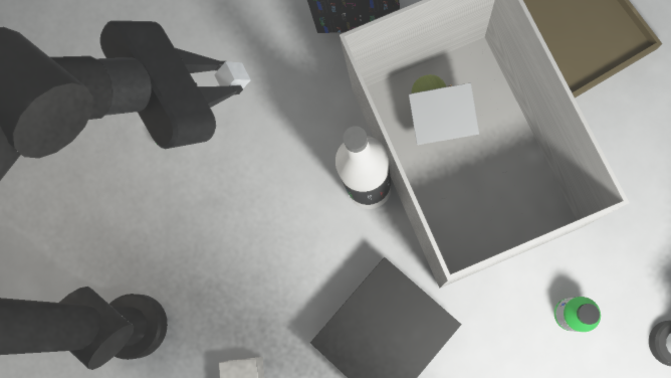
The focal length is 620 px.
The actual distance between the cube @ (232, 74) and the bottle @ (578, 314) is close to 59.0 centimeters.
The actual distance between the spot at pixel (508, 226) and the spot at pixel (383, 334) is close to 27.9 centimeters.
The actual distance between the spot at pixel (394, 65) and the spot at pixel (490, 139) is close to 20.9 centimeters.
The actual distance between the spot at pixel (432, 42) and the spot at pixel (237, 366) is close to 61.5 centimeters.
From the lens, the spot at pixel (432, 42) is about 102.8 centimeters away.
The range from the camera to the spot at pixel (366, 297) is 96.0 centimeters.
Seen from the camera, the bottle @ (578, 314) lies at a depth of 88.4 centimeters.
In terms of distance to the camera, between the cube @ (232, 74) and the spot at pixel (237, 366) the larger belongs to the spot at pixel (237, 366).
